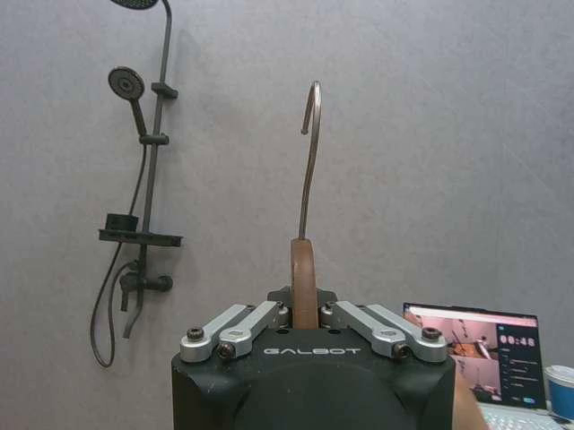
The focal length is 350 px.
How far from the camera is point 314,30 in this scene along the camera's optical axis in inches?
49.63

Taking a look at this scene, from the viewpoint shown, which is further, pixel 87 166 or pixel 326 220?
pixel 87 166

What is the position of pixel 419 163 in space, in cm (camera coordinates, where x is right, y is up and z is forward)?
(44.4, 17.8, 115.7)

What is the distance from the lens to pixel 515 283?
1077 mm

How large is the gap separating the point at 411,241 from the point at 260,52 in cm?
86.4

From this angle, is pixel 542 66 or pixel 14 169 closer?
pixel 542 66

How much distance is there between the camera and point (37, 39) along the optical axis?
1513 millimetres

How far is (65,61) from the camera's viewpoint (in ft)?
4.826

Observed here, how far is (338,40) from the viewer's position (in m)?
1.240

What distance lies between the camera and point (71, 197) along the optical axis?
141.6cm

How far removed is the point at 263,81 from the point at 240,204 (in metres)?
0.460

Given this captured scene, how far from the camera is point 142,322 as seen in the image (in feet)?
4.317

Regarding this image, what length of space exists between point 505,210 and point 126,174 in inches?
52.99

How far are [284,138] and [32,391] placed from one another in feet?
4.608

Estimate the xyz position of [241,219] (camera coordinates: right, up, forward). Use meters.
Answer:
(-0.151, -0.009, 1.266)

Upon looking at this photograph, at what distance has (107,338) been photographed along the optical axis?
4.392 ft

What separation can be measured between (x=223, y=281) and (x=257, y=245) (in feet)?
0.591

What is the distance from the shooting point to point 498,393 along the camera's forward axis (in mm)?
883

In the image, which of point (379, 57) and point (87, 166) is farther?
point (87, 166)

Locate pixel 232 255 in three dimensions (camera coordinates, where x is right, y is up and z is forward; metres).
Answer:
(-0.183, -0.137, 1.263)

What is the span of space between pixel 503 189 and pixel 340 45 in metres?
0.728
